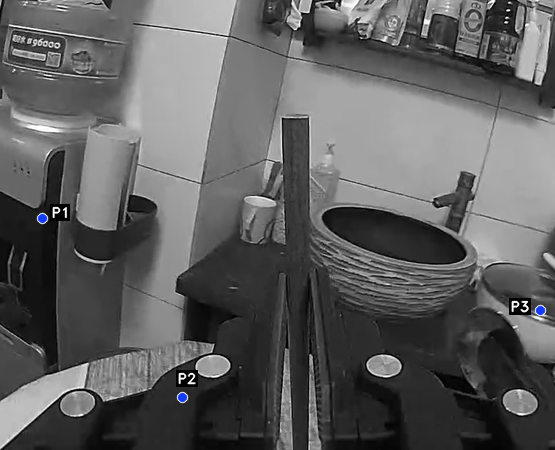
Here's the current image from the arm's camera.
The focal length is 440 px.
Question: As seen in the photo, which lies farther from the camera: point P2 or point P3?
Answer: point P3

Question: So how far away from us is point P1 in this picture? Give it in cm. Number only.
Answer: 67.0

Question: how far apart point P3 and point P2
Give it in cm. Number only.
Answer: 81.6

